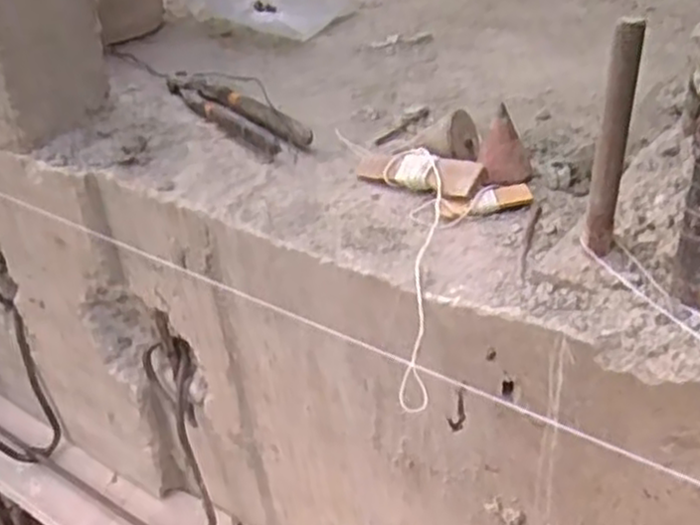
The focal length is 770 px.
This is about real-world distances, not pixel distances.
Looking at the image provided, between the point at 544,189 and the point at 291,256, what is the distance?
0.613ft

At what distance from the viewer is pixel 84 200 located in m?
0.628

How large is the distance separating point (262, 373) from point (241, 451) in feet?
0.426

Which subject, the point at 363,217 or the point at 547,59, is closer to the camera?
the point at 363,217

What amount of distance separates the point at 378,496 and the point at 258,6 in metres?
0.582

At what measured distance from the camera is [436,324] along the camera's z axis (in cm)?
46.5

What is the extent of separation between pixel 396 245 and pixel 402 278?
0.041 meters

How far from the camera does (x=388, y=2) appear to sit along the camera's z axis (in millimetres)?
990

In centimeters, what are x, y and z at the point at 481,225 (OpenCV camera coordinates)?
(8.8, -2.5, 51.4)

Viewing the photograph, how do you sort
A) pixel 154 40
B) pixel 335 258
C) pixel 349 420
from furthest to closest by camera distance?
pixel 154 40
pixel 349 420
pixel 335 258

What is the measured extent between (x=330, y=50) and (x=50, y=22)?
0.999 feet

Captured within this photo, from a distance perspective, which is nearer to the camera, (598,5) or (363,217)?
(363,217)

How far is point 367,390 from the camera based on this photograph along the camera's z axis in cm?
53.9

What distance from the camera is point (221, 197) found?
0.571m

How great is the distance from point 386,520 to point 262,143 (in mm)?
314

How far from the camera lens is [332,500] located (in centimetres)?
65.4

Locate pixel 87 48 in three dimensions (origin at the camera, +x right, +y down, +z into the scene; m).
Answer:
(-0.226, -0.184, 0.672)

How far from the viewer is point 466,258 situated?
48.3cm

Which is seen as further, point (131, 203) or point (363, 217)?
point (131, 203)

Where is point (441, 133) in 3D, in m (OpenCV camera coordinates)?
(0.067, -0.094, 0.563)

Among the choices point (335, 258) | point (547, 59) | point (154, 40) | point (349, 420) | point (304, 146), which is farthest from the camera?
point (154, 40)

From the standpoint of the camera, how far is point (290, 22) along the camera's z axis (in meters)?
0.872

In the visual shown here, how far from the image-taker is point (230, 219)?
54.5 centimetres
